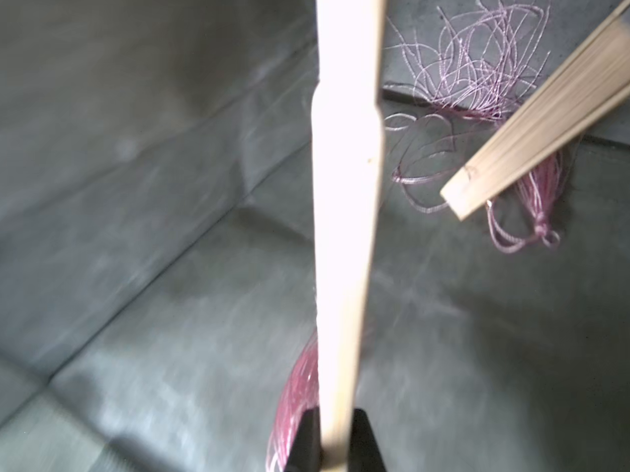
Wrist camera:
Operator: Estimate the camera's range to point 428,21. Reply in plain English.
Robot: About 255 mm from the camera.
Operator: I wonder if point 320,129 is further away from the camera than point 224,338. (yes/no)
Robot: no
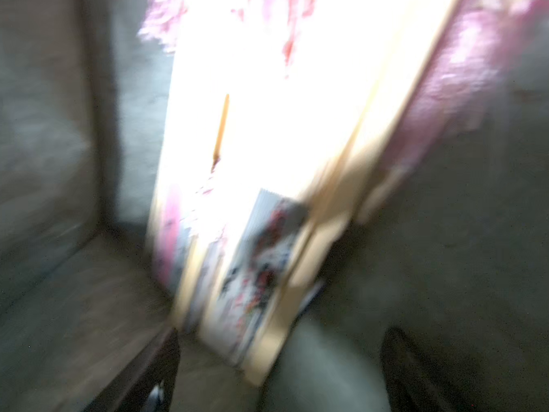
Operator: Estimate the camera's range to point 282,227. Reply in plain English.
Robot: About 105 mm from the camera.
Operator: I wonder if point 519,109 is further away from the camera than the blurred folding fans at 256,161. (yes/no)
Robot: no
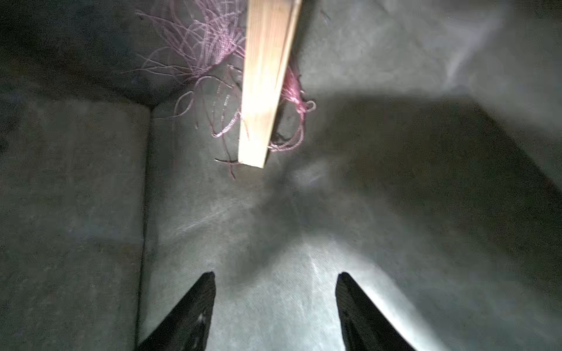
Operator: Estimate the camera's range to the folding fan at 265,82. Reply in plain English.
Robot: About 135 mm from the camera.
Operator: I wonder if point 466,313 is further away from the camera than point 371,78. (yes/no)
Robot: no
